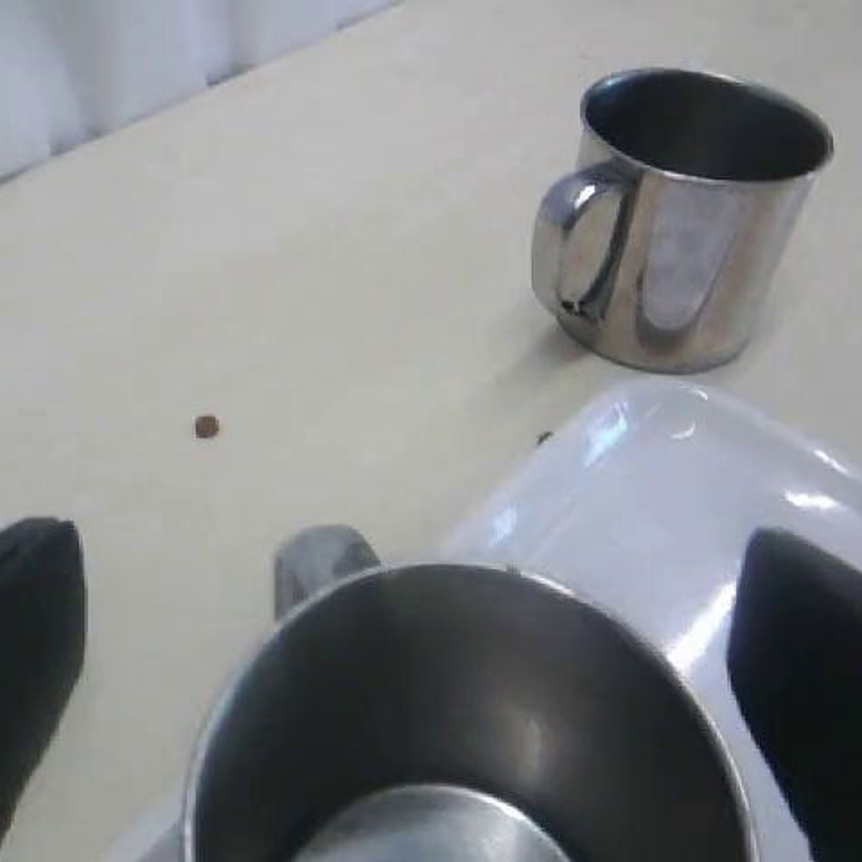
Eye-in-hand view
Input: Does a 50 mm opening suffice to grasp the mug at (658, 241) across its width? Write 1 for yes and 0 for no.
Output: 0
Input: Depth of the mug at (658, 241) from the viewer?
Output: 27.6 cm.
